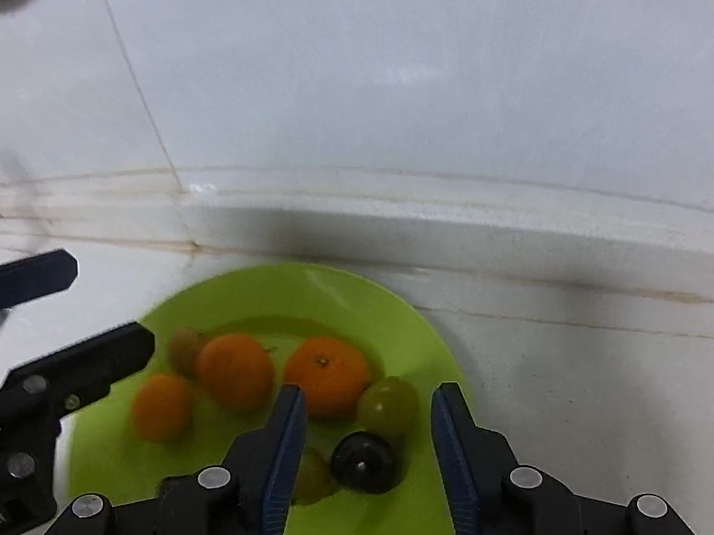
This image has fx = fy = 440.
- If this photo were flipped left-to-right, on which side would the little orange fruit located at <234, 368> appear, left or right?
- Right.
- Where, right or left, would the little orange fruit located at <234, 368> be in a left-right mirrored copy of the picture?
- Right.
